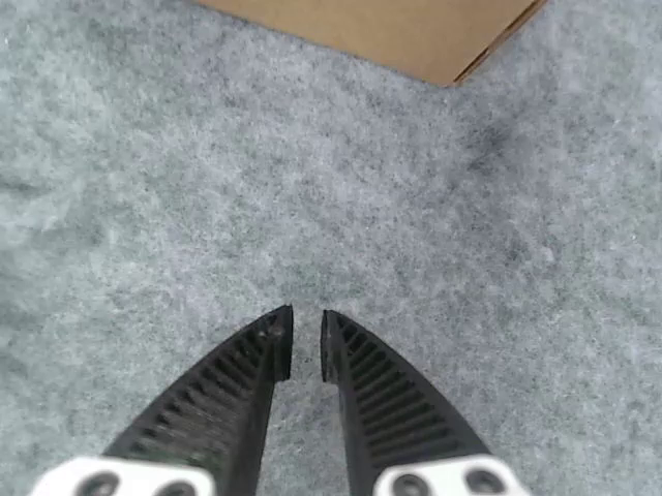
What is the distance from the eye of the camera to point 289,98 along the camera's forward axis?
0.208 metres

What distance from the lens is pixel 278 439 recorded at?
7.77 inches

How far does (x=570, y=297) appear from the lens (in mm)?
226

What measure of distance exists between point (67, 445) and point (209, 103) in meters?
0.148

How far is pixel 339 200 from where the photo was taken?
0.209 m

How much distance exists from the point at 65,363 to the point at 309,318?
0.318ft

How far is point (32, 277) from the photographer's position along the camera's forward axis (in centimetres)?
18.4

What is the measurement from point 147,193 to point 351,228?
8.7cm

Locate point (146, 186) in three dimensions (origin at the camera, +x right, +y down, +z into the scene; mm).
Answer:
(-74, -23, 194)

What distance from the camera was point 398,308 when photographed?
0.210 metres

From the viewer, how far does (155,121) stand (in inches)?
7.73

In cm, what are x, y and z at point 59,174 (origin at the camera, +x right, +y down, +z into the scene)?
(-10.6, -2.7, 18.8)

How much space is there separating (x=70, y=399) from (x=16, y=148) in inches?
3.99

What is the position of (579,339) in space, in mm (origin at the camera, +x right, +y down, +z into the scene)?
(121, 46, 225)

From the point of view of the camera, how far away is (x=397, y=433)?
0.090 meters

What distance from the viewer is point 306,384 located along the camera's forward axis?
0.659ft

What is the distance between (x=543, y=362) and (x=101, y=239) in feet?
0.666

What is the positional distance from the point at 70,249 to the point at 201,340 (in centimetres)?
6.3
